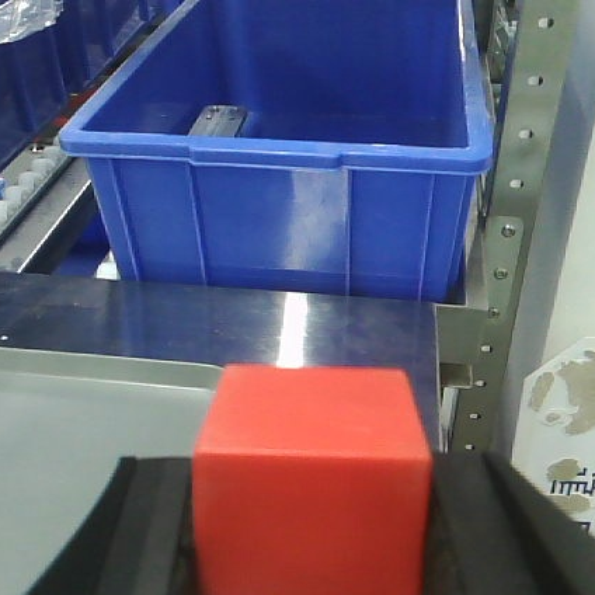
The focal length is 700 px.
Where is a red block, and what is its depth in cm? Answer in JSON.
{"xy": [312, 469], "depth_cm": 9.4}
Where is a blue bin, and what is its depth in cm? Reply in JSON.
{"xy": [340, 192], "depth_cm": 55.9}
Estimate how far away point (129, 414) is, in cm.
47.1
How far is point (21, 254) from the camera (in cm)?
68.1
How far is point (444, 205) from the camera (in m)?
0.56
